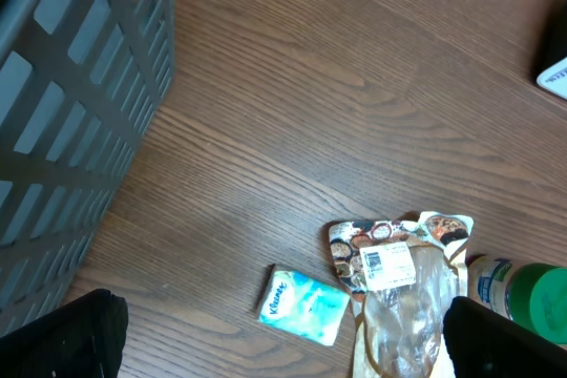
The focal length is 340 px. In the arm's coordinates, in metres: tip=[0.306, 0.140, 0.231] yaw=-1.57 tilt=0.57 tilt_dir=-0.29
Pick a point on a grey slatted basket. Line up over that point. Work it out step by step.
Grey slatted basket: at (60, 64)
Going straight down, the gripper lands at: (235, 244)
Offset right in the image ≈ -0.073 m
Offset up in the image ≈ 0.079 m
Image right, in the arm's axes = (cos(yaw), sin(yaw)) = (cos(-1.57), sin(-1.57)) = (0.001, -1.000)
Image up, in the arm's axes = (-sin(yaw), cos(yaw)) = (1.000, 0.001)
Move = offset right × image right + offset up × image up = -0.073 × (0.001, -1.000) + 0.079 × (1.000, 0.001) = (0.079, 0.073) m
Target = tip + move = (0.306, 0.140) + (0.079, 0.073) = (0.385, 0.213) m
Distance to move = √(0.079² + 0.073²) = 0.108 m
Lined up before moving (within 0.02 m)? 0.108 ≥ 0.02, so no
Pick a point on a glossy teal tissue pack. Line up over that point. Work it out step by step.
Glossy teal tissue pack: at (302, 305)
Going straight down, the gripper lands at: (235, 244)
Offset right in the image ≈ 0.060 m
Offset up in the image ≈ -0.052 m
Image right, in the arm's axes = (cos(yaw), sin(yaw)) = (cos(-1.57), sin(-1.57)) = (0.001, -1.000)
Image up, in the arm's axes = (-sin(yaw), cos(yaw)) = (1.000, 0.001)
Move = offset right × image right + offset up × image up = 0.060 × (0.001, -1.000) + (-0.052) × (1.000, 0.001) = (-0.052, -0.060) m
Target = tip + move = (0.306, 0.140) + (-0.052, -0.060) = (0.254, 0.080) m
Distance to move = √((-0.052)² + (-0.060)²) = 0.079 m
Lined up before moving (within 0.02 m)? 0.079 ≥ 0.02, so no
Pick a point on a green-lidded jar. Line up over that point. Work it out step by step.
Green-lidded jar: at (538, 293)
Going straight down, the gripper lands at: (235, 244)
Offset right in the image ≈ 0.253 m
Offset up in the image ≈ -0.036 m
Image right, in the arm's axes = (cos(yaw), sin(yaw)) = (cos(-1.57), sin(-1.57)) = (0.001, -1.000)
Image up, in the arm's axes = (-sin(yaw), cos(yaw)) = (1.000, 0.001)
Move = offset right × image right + offset up × image up = 0.253 × (0.001, -1.000) + (-0.036) × (1.000, 0.001) = (-0.036, -0.253) m
Target = tip + move = (0.306, 0.140) + (-0.036, -0.253) = (0.270, -0.113) m
Distance to move = √((-0.036)² + (-0.253)²) = 0.256 m
Lined up before moving (within 0.02 m)? 0.256 ≥ 0.02, so no
